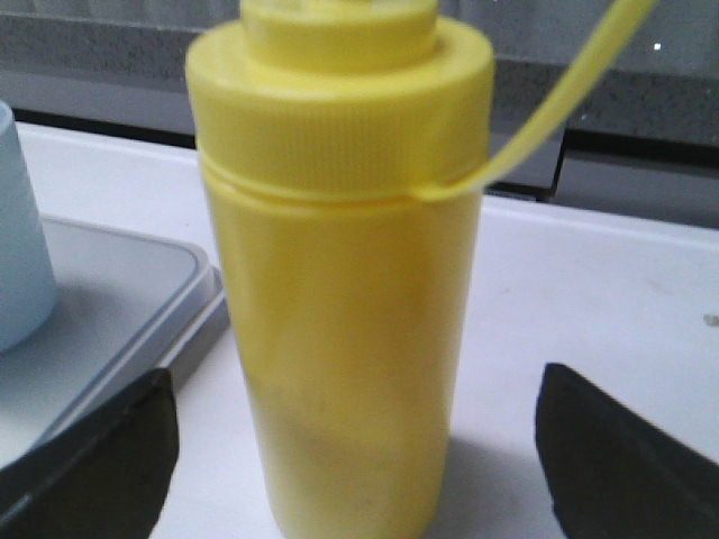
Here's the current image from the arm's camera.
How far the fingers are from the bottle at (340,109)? Around 62 mm.
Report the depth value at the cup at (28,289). Around 211 mm.
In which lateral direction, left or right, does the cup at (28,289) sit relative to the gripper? Left.
